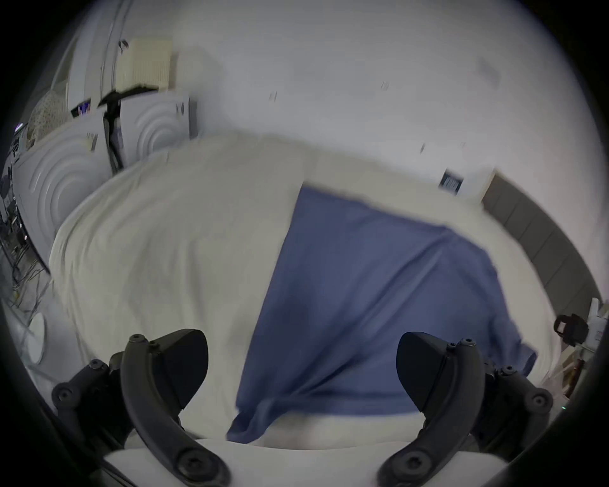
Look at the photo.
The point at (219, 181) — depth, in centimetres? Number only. 43.5
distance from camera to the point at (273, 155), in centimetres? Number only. 64.9
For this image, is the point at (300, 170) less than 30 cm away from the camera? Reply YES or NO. NO.
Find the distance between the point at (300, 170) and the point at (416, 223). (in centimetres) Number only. 39.0
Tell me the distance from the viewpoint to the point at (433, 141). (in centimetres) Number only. 82.6
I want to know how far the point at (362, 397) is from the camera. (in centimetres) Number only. 15.2
